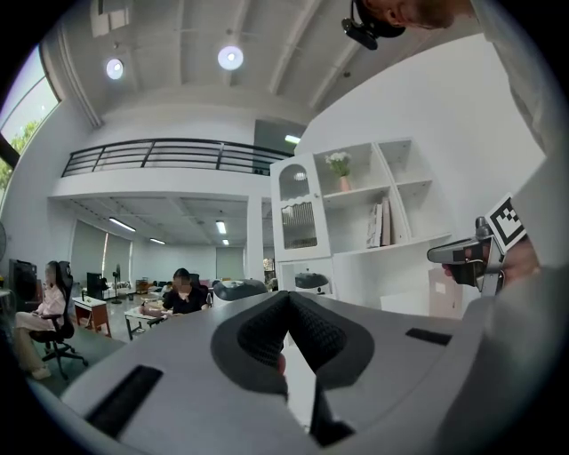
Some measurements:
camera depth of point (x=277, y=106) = 3.247 meters
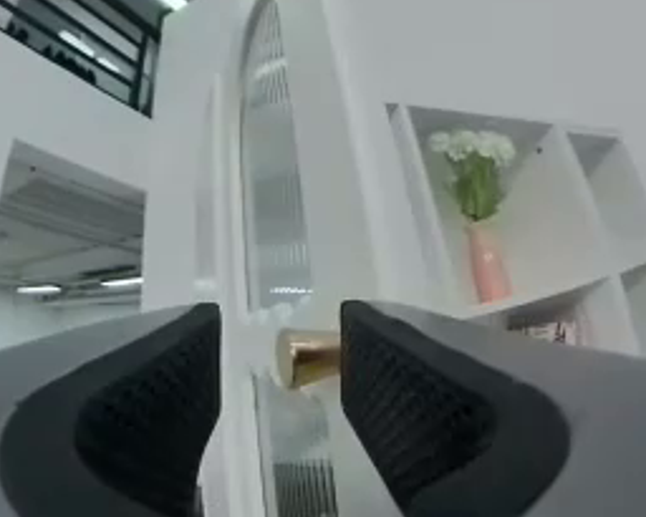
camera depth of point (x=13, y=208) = 1.878 meters
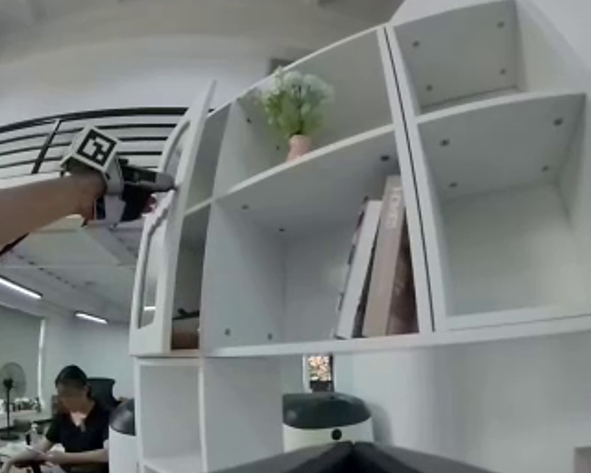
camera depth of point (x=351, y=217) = 0.651 meters
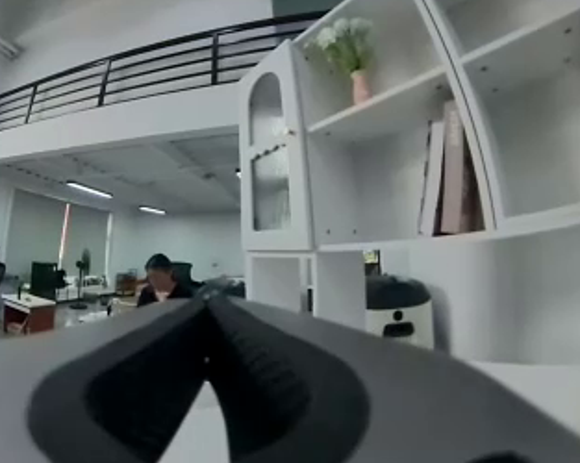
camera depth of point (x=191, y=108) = 2.367 meters
